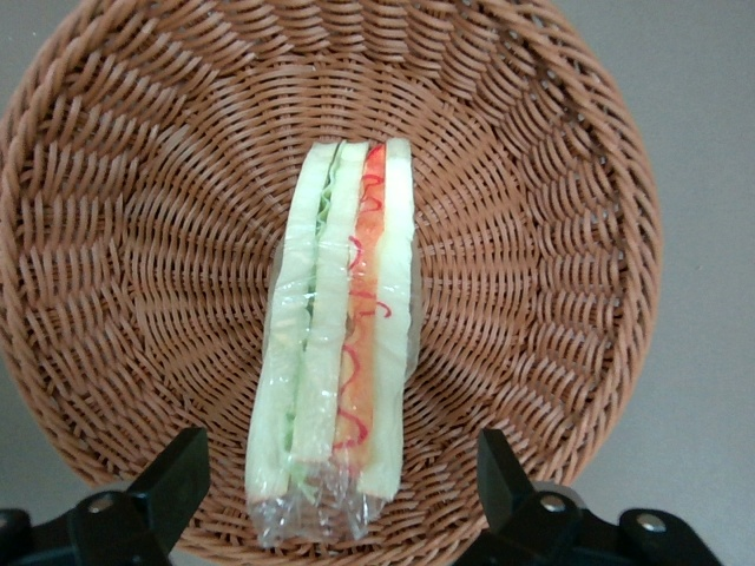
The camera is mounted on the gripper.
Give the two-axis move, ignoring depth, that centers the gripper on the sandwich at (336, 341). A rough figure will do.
0 cm left, 4 cm up
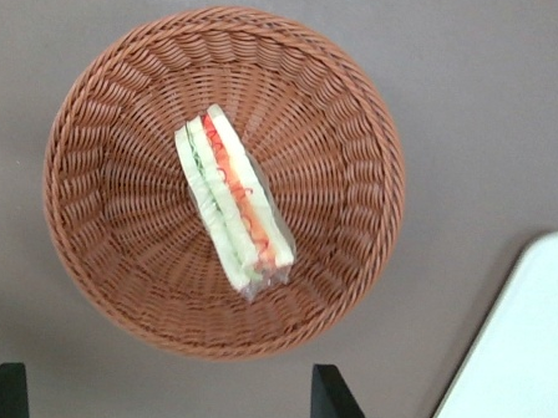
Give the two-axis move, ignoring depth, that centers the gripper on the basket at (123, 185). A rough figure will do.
6 cm left, 3 cm up
